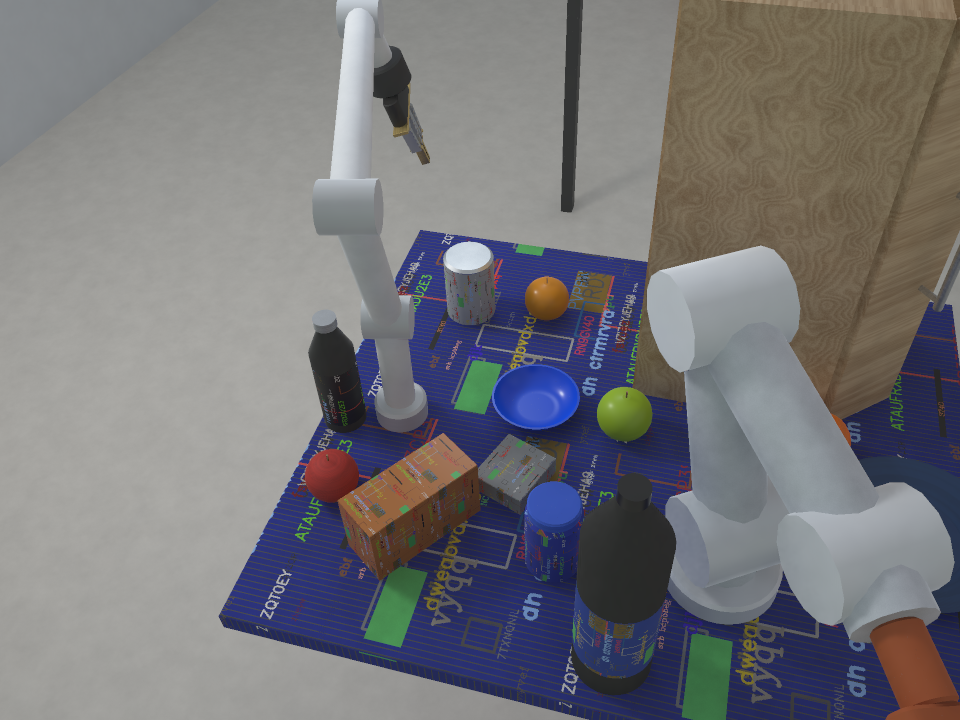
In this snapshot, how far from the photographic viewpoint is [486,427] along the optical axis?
4.036 feet

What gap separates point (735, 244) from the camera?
1.043 m

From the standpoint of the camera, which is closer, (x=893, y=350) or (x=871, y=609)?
(x=871, y=609)

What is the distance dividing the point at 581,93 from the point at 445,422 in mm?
2538

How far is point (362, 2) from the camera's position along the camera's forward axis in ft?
4.156

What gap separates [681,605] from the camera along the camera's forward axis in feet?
3.366

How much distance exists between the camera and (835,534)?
779 mm

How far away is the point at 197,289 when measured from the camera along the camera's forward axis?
2.740m

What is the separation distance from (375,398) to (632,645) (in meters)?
0.509

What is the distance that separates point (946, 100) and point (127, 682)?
1797 millimetres

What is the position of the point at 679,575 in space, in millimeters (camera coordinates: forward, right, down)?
(1020, 226, 244)

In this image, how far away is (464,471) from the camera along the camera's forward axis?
106.2cm

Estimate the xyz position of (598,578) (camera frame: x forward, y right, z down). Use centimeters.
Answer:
(81.4, 10.7, 19.8)

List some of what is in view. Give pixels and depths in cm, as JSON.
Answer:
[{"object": "bowl", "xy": [535, 397], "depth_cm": 126.0}]

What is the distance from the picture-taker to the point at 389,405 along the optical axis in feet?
3.989

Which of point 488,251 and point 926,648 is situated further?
point 488,251

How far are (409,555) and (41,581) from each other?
1.350 meters

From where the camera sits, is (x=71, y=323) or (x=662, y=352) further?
(x=71, y=323)
